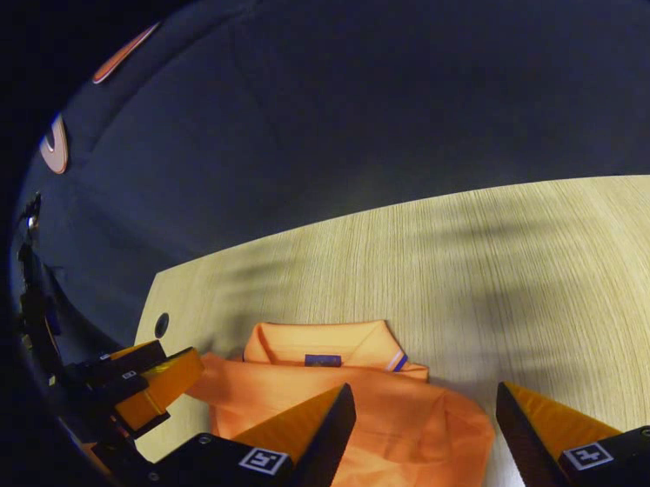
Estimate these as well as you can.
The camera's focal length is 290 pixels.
| the shirt located at (389, 461) depth | 141 mm. |
| line length the point at (360, 316) to the point at (302, 143) | 199 mm. |
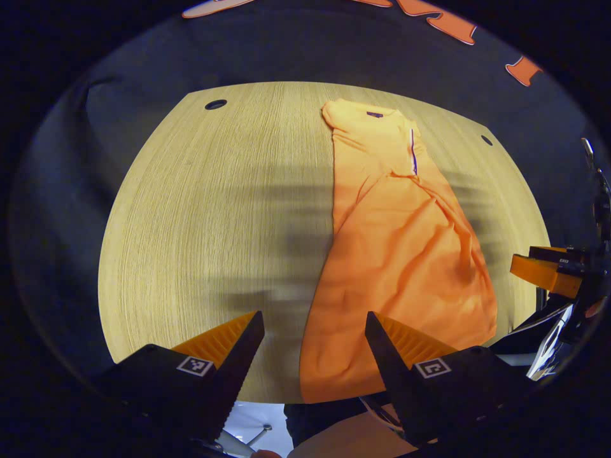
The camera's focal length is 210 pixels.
| the bench located at (213, 210) depth | 269 mm. |
| line length the point at (272, 200) to the bench located at (213, 210) | 87 mm. |
